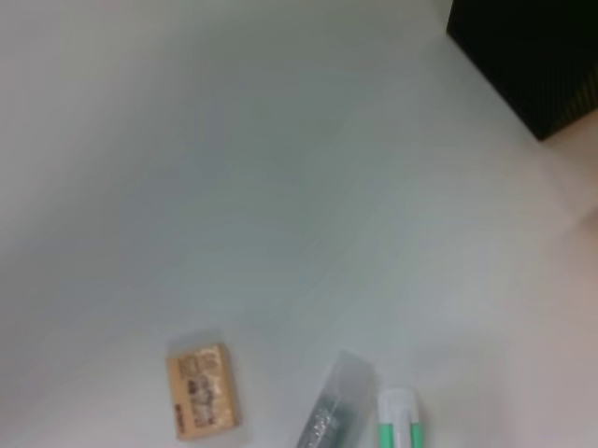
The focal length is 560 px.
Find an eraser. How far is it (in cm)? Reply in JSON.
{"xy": [202, 391], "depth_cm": 21.4}
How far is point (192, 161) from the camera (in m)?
0.25
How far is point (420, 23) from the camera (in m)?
0.27
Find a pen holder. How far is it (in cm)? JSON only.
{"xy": [533, 56], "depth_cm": 21.9}
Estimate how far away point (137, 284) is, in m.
0.24
